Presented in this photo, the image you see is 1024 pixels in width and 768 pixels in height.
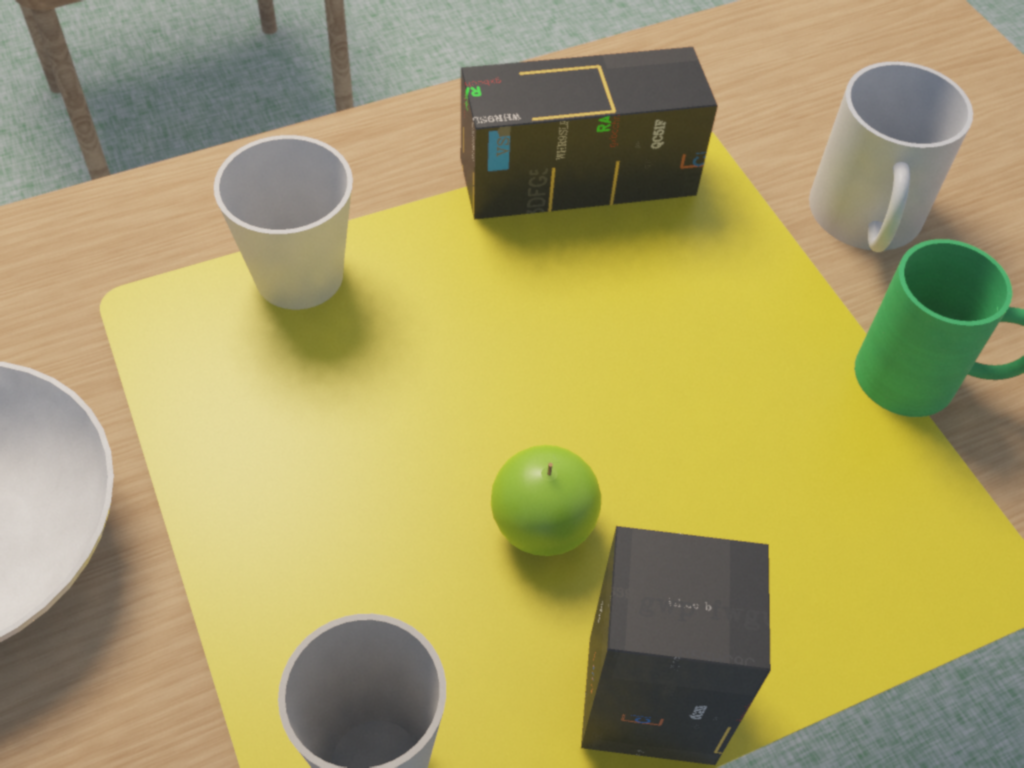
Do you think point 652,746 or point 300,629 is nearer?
point 652,746

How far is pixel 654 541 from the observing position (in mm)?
547

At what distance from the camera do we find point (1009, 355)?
0.80 meters

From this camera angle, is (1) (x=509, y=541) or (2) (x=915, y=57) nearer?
(1) (x=509, y=541)

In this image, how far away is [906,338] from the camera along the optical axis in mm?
709

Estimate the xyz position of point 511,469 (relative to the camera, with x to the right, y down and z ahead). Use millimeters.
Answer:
(0, 49, 663)

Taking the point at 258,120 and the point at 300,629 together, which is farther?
the point at 258,120

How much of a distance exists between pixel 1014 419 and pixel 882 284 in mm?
131

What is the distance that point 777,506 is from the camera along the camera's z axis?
0.72m

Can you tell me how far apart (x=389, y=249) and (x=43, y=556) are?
0.31 metres

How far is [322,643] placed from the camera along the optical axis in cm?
54.8

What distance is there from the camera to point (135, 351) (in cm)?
76.5

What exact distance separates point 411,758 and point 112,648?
0.23 metres

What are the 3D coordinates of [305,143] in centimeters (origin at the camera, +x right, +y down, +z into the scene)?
(-13.4, -15.6, 75.9)

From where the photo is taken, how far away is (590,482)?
0.66 m

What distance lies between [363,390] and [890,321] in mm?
333

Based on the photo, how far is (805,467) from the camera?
2.407ft
